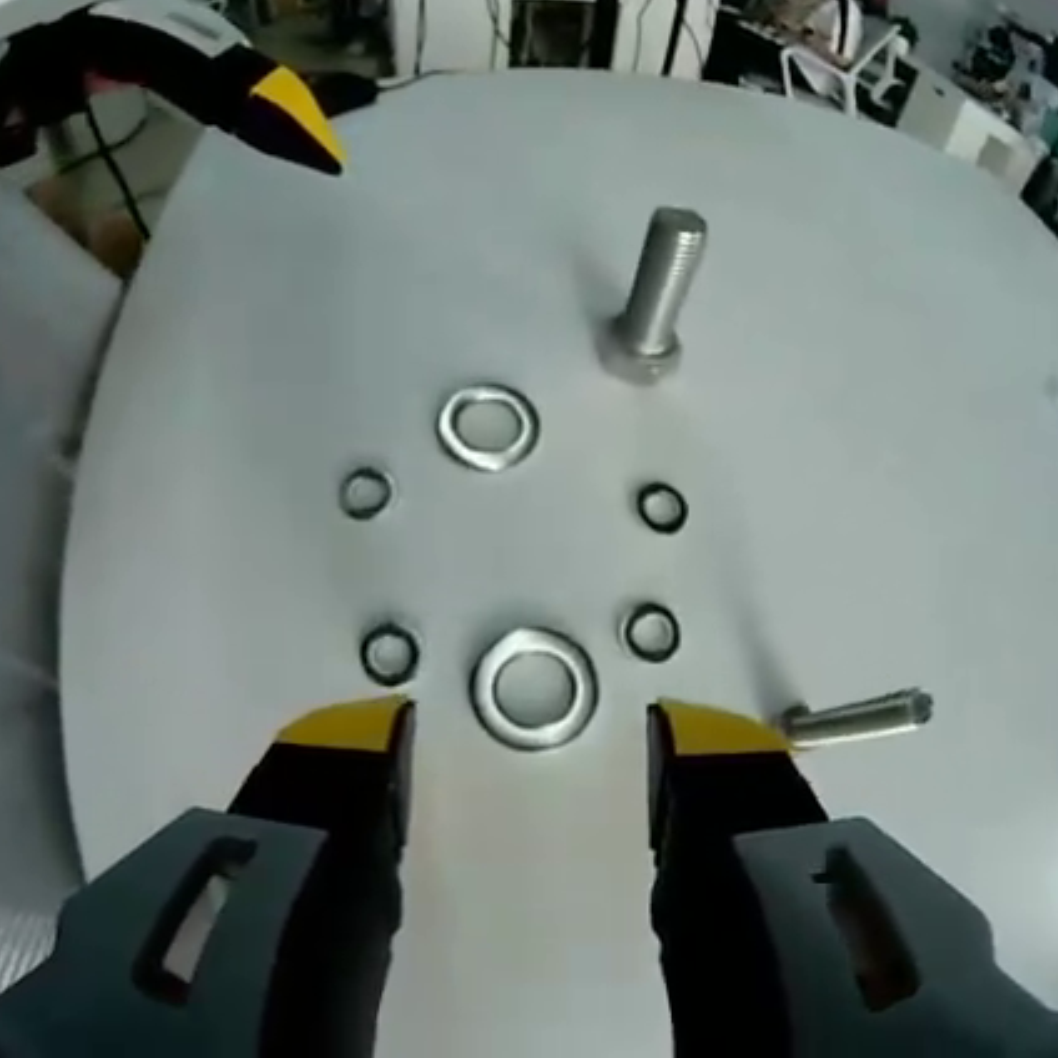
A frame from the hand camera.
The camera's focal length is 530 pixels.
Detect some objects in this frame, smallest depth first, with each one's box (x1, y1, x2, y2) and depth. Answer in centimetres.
silver metal bolt: [781, 689, 933, 749], 8.3 cm
silver metal washer: [469, 629, 599, 751], 14.6 cm
silver metal washer: [437, 384, 539, 474], 17.5 cm
silver metal bolt: [599, 207, 706, 384], 18.3 cm

